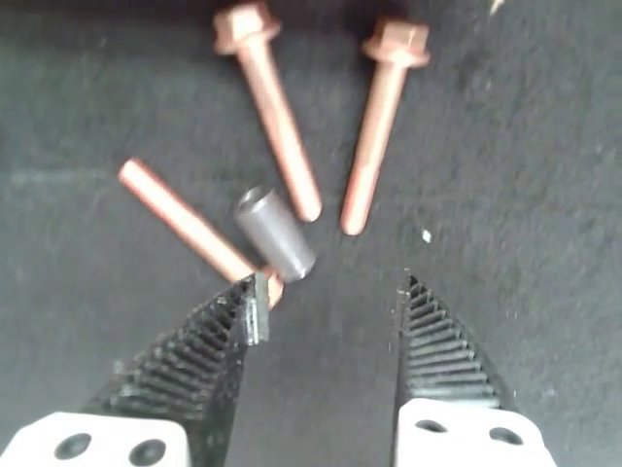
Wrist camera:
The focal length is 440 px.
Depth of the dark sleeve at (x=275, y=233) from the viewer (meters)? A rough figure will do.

Approximately 0.15 m.

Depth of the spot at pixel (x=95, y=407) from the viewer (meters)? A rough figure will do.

Approximately 0.08 m.

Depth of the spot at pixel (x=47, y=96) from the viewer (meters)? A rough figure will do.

Approximately 0.13 m.

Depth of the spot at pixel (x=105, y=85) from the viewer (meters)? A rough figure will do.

Approximately 0.13 m.

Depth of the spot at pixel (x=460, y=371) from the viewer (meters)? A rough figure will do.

Approximately 0.09 m.

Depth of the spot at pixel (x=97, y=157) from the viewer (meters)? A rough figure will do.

Approximately 0.14 m.

